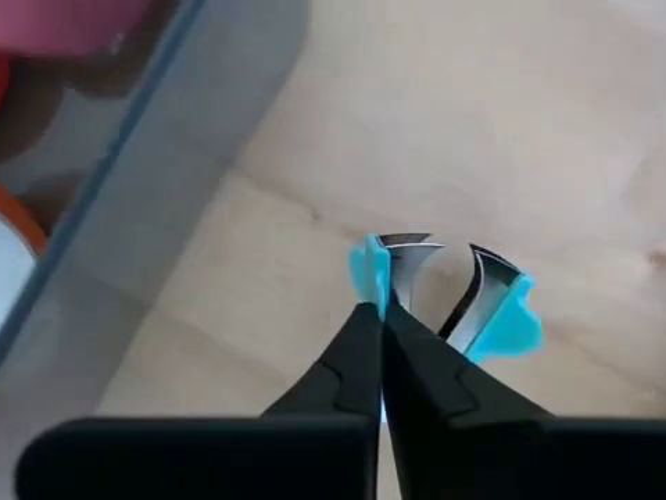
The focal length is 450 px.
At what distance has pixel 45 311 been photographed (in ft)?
0.426

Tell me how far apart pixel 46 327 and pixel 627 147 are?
17.8 centimetres

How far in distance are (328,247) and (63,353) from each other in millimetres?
83

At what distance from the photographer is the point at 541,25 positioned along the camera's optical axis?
0.422ft

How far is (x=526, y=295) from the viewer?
0.132m

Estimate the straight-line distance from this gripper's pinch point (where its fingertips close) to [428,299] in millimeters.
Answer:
28

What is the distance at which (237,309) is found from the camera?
131 mm

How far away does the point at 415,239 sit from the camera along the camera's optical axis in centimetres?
12.9

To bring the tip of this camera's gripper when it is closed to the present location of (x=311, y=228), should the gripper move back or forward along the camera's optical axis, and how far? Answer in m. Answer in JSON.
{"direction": "forward", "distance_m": 0.021}

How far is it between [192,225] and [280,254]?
2.7cm

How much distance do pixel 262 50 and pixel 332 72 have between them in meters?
0.020

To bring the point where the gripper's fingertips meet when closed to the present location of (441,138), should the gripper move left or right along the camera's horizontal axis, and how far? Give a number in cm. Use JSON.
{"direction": "right", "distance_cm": 2.0}

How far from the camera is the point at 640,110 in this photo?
0.430ft

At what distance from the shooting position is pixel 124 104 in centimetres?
12.6

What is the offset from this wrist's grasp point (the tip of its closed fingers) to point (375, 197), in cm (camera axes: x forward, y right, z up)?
(2.1, 0.0, 3.3)

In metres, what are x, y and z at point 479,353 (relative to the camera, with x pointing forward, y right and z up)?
(0.133, 0.044, -0.031)

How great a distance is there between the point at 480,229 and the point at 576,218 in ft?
0.096

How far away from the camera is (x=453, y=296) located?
133mm

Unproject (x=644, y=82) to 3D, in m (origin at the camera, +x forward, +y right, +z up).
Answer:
(0.131, 0.092, 0.049)

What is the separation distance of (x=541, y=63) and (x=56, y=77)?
138 mm

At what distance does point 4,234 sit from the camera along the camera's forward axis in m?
0.112

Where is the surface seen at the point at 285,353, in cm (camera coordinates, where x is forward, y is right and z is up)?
(13.3, -1.4, -3.0)
